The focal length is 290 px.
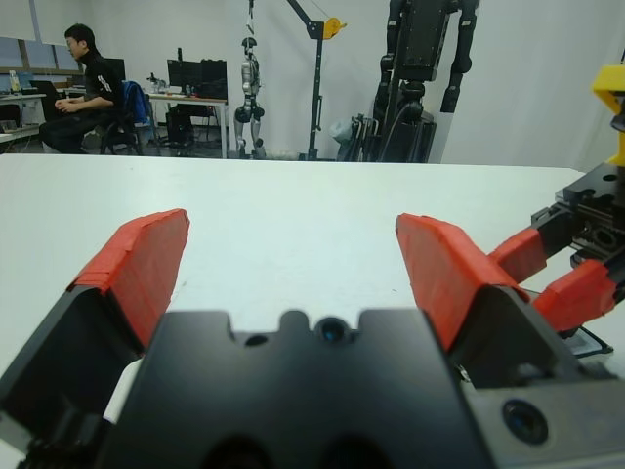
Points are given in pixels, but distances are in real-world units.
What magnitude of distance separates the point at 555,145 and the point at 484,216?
2.869m

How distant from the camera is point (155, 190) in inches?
18.04

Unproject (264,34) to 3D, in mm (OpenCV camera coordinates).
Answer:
(-227, -1556, 2149)

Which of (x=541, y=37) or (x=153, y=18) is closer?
(x=541, y=37)

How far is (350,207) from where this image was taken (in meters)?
0.431

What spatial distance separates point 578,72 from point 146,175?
3177 mm

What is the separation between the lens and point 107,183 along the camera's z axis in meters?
0.473

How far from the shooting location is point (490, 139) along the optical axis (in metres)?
2.418

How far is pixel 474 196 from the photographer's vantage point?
50.2cm

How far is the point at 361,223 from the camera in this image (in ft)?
1.256

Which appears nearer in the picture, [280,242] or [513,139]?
[280,242]

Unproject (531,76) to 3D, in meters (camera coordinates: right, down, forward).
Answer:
(1.807, -1.299, 2.196)

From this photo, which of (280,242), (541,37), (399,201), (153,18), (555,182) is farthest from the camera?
(153,18)

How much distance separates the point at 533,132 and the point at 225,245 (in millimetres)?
3048

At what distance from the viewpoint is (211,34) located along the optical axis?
270.0 centimetres

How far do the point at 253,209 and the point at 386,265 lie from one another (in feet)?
0.658

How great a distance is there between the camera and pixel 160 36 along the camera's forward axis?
2.744 m

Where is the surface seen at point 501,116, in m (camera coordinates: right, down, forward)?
(1.655, -1.043, 2.339)

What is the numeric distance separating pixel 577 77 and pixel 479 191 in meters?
2.750

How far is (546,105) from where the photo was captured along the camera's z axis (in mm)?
2282

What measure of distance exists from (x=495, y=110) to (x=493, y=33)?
1.780 feet

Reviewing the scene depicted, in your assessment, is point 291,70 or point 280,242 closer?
point 280,242

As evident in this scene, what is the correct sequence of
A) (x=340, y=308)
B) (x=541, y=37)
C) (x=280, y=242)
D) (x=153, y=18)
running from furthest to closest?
1. (x=153, y=18)
2. (x=541, y=37)
3. (x=280, y=242)
4. (x=340, y=308)
